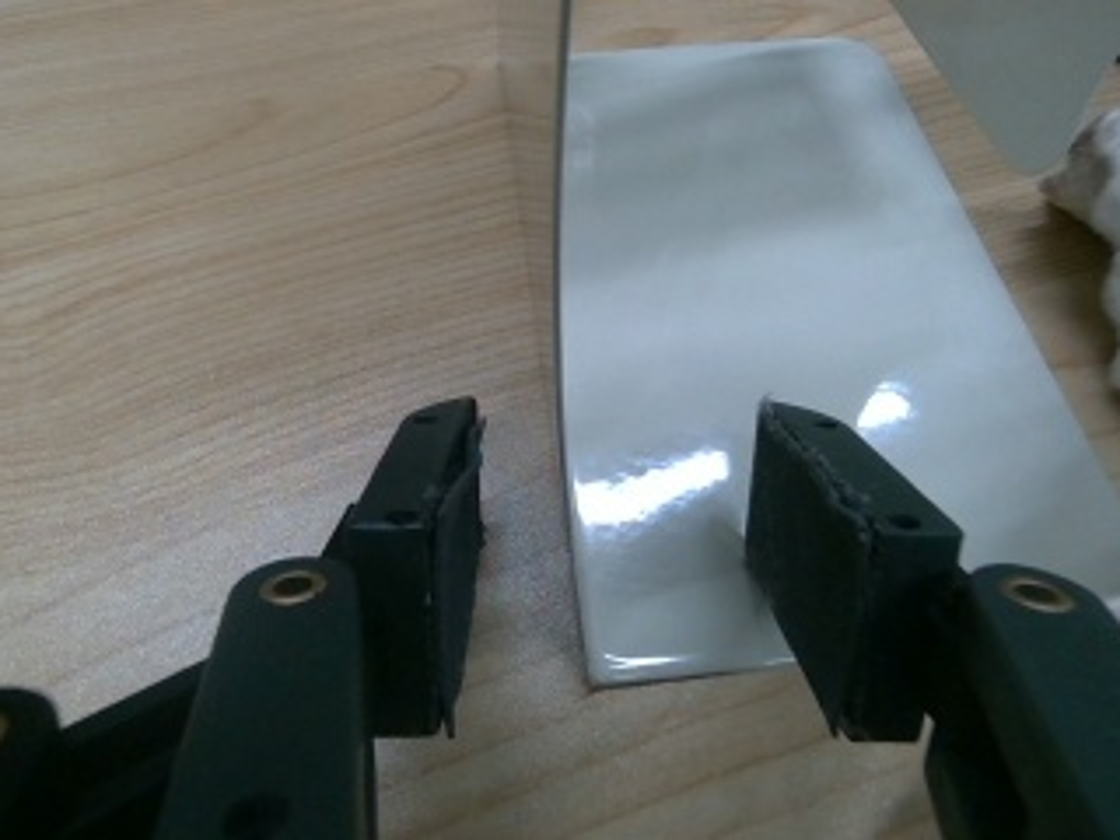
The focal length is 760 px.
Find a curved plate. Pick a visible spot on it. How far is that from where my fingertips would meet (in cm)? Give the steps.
Where the fingertips would meet: at (608, 471), depth ≈ 11.4 cm
Curved plate: at (775, 271), depth ≈ 14.0 cm
Forward = object depth − fingertip depth = 14.0 − 11.4 = 2.6 cm
Right of the fingertips ≈ 3.3 cm
Down from the fingertips ≈ -3.5 cm
Distance = √(forward² + right² + down²) = √(2.6² + 3.3² + (-3.5)²) = 5.5 cm
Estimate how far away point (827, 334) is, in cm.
13.3
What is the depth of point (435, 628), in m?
0.073
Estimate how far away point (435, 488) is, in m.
0.077
